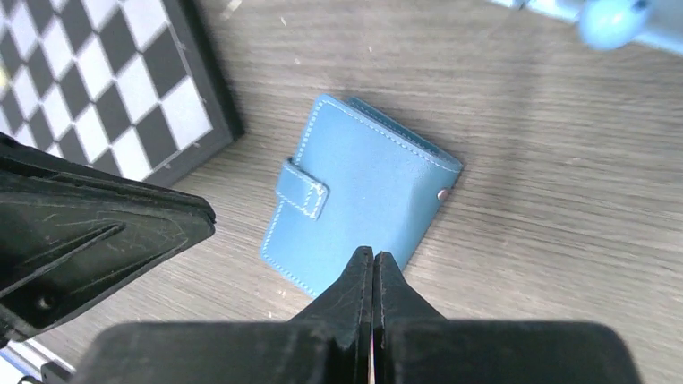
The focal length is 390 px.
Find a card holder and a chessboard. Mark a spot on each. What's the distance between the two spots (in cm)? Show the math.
Card holder: at (364, 174), depth ≈ 18.8 cm
Chessboard: at (117, 103), depth ≈ 27.4 cm
Difference across the image ≈ 19.0 cm
Depth difference = 27.4 - 18.8 = 8.6 cm
Total distance = √(difference across the image² + depth difference²) = √(19.0² + 8.6²) = 20.9 cm
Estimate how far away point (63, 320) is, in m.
0.161
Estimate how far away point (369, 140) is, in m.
0.183
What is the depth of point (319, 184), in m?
0.198
